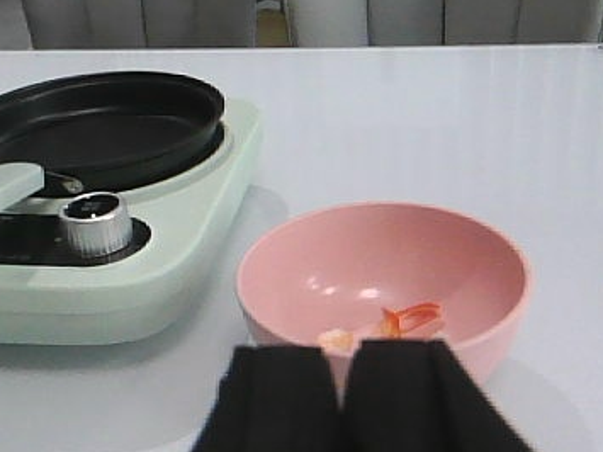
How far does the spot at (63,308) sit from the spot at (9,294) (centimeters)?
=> ~2.5 cm
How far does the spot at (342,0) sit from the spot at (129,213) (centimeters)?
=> ~90.7 cm
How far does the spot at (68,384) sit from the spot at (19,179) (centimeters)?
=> ~10.1 cm
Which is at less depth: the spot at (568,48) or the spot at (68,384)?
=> The spot at (68,384) is closest.
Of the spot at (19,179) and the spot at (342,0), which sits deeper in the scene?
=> That would be the spot at (342,0).
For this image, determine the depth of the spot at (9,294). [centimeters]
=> It's roughly 38.5 cm from the lens.
